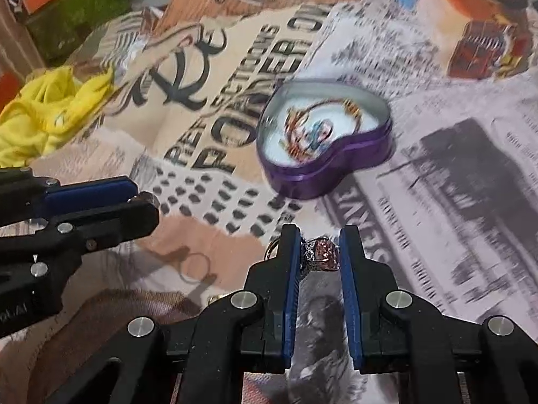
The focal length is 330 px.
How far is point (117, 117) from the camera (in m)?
0.295
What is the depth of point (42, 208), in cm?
11.8
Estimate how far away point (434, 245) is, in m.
0.180
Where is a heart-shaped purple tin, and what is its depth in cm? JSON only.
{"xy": [320, 130], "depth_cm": 24.3}
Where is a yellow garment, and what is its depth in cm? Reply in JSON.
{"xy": [54, 103], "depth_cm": 52.1}
